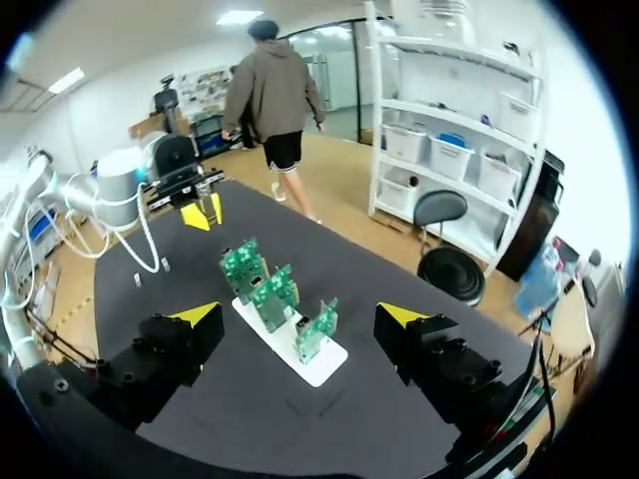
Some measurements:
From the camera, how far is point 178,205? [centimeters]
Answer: Approximately 26.6 centimeters.
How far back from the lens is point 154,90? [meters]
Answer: Approximately 2.122 meters.
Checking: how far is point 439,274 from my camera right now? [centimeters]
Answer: Approximately 65.6 centimeters.
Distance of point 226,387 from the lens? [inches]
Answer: Approximately 9.9 inches.
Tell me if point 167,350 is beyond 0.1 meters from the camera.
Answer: No.
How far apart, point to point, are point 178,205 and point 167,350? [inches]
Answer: Approximately 10.7 inches.
